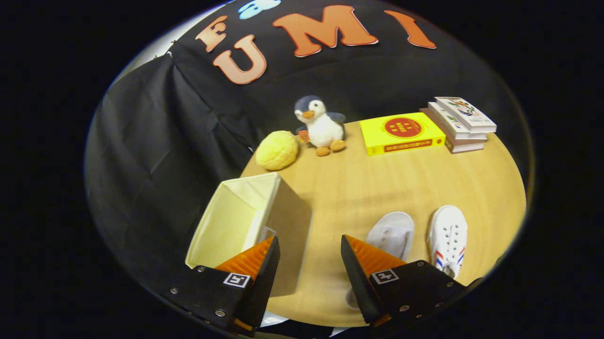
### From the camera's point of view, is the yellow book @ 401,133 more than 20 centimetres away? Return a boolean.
True

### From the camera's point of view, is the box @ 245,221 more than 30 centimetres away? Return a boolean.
True

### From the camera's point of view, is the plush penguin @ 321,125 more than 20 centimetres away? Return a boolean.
True

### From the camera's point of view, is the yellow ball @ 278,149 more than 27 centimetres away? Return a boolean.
True

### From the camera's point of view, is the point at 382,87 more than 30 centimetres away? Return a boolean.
True

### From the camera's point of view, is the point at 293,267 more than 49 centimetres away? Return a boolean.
False

